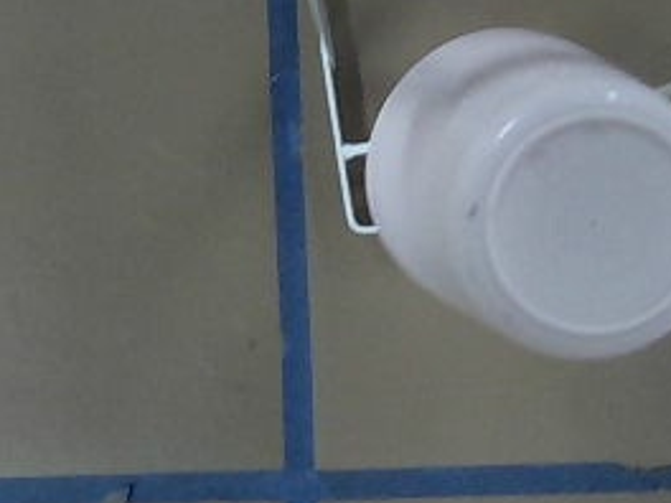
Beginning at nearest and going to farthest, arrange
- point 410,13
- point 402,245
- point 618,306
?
point 618,306 < point 402,245 < point 410,13

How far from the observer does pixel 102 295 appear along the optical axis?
396 millimetres

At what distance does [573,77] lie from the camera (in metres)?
0.23

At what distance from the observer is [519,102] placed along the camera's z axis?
0.23 m

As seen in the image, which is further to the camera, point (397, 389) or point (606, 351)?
point (397, 389)

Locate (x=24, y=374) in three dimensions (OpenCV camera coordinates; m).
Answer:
(-0.103, 0.040, 0.397)

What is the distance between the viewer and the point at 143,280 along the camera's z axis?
1.296 ft

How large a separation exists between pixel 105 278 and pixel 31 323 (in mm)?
29

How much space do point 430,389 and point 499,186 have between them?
0.558 feet

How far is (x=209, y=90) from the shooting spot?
394 mm

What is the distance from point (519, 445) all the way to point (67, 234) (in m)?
0.17

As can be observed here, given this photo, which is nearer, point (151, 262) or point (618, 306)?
point (618, 306)

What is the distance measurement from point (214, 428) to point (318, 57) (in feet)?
0.42

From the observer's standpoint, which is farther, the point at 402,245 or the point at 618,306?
the point at 402,245

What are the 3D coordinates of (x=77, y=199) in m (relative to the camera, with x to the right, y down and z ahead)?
(-0.086, -0.018, 0.396)

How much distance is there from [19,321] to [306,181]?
0.11 metres

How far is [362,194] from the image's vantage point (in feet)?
1.28

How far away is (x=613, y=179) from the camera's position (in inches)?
9.08

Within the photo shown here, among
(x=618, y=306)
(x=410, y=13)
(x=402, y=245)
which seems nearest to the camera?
(x=618, y=306)

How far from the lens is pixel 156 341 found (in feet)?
1.29

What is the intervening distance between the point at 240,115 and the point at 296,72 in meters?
0.02

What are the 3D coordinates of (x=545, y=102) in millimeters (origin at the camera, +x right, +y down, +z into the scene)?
(41, -29, 231)

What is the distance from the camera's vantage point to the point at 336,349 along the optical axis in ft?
1.29
